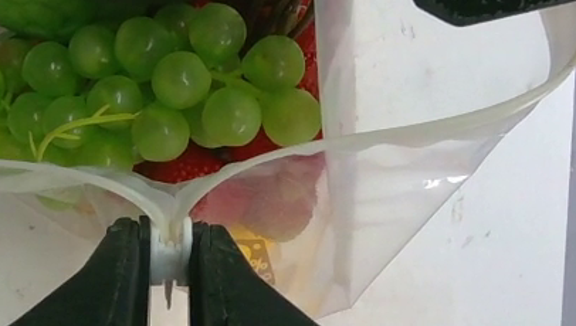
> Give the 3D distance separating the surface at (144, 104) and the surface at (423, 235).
~371 millimetres.
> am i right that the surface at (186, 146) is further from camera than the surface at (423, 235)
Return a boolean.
False
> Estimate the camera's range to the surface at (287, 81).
~200 millimetres.
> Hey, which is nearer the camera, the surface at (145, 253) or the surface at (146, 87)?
The surface at (145, 253).
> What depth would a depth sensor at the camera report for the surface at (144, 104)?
~201 millimetres.
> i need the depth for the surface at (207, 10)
~192 millimetres.
